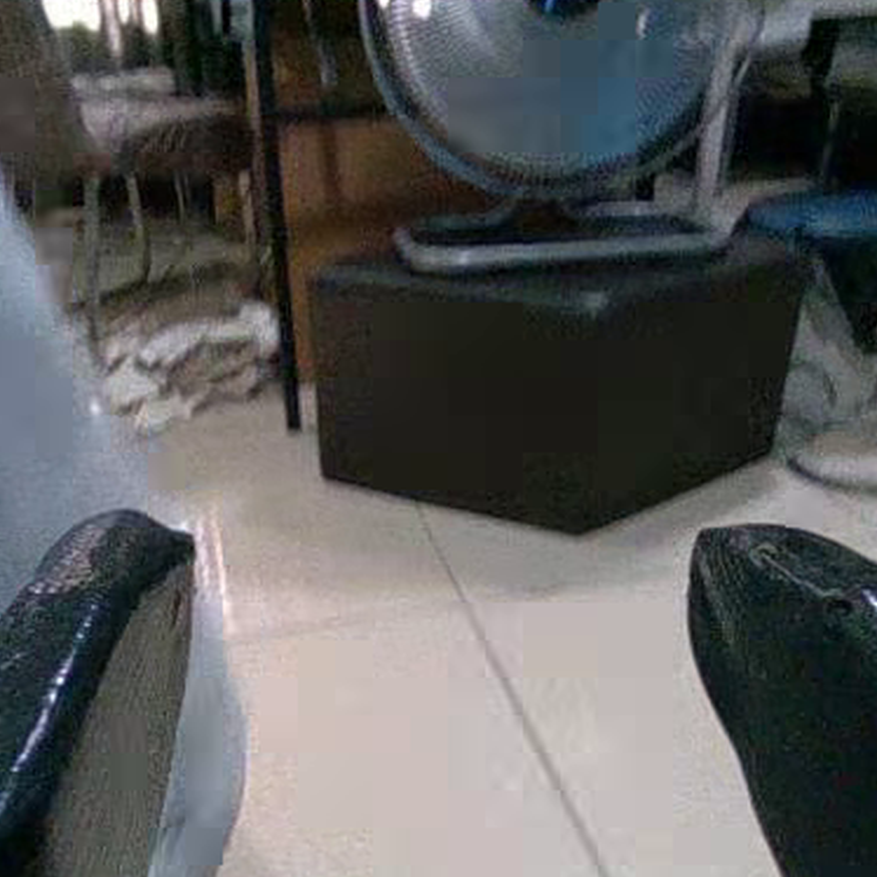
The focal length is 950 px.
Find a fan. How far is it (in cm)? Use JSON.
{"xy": [559, 34], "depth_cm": 98.3}
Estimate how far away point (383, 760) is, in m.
0.818
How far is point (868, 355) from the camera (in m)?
1.248
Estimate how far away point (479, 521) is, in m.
1.116
